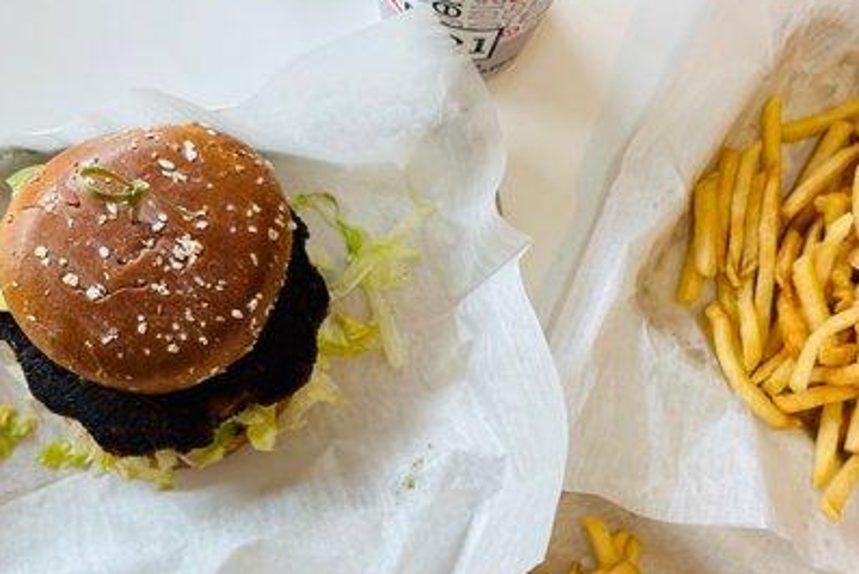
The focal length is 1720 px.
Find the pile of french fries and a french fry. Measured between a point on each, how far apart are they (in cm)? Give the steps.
Pile of french fries: at (836, 267), depth ≈ 65.1 cm
French fry: at (767, 250), depth ≈ 64.8 cm
Difference across the image ≈ 2.7 cm
Depth difference = 65.1 - 64.8 = 0.3 cm
Total distance = √(difference across the image² + depth difference²) = √(2.7² + 0.3²) = 2.7 cm
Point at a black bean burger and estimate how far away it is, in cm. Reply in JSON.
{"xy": [156, 289], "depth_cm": 55.6}
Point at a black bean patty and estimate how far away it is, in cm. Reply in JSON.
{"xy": [191, 403], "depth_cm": 58.4}
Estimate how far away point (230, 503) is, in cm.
61.9
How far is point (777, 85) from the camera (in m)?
0.672
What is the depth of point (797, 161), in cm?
68.8
